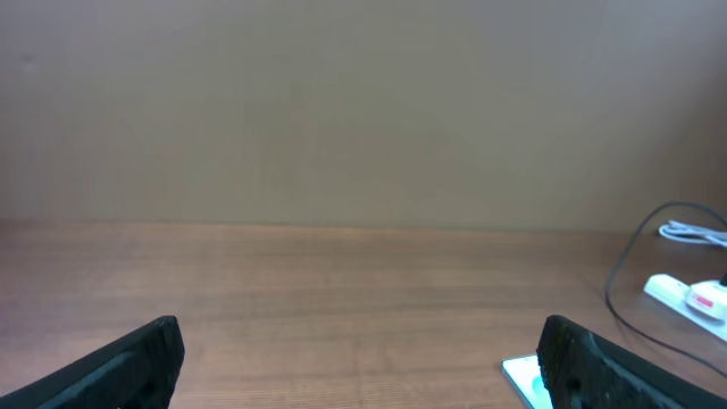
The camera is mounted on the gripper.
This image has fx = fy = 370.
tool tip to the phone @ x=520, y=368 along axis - 8 inches
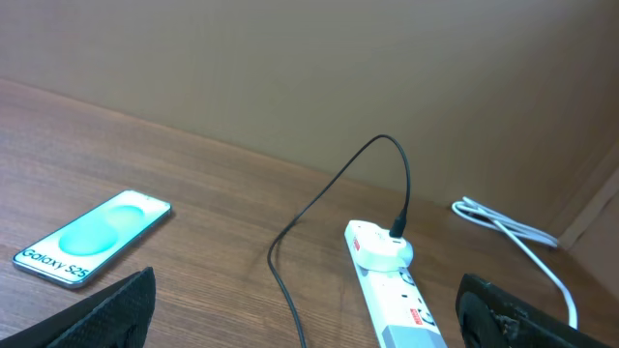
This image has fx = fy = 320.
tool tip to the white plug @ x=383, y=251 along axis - 9 inches
